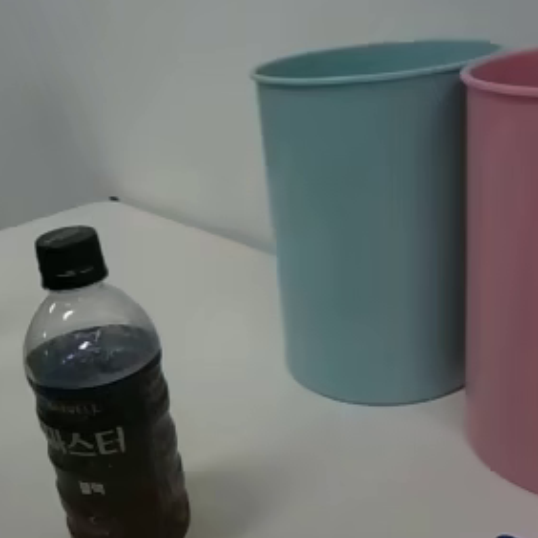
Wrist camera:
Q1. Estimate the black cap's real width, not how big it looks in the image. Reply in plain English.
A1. Around 0.03 meters, I'd say.

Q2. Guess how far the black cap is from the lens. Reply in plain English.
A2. Around 0.34 meters.

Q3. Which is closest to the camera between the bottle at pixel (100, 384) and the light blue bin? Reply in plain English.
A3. Looks like the bottle.

